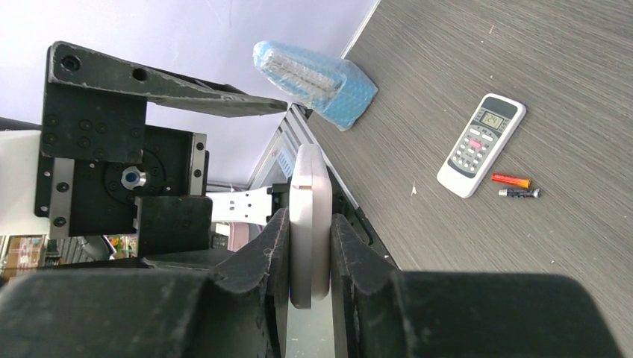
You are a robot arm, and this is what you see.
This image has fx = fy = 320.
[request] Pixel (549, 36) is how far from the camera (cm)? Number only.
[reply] 37.9
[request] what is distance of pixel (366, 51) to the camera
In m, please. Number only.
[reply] 0.616
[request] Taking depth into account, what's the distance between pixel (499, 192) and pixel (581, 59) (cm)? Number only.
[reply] 16.8
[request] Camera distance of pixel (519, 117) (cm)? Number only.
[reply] 38.3
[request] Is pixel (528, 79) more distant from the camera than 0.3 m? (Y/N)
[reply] Y
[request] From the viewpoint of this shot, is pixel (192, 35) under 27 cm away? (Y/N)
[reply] N
